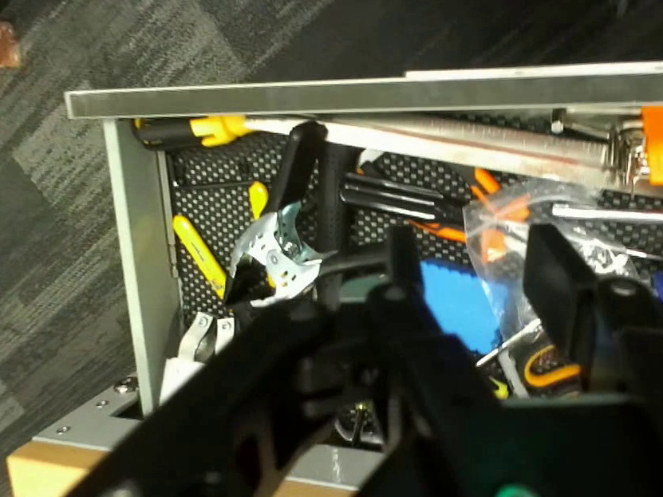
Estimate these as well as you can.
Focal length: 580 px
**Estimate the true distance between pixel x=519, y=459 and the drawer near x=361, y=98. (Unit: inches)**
approximately 10.6 inches

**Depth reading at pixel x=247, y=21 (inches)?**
approximately 47.5 inches

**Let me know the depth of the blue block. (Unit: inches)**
approximately 13.9 inches

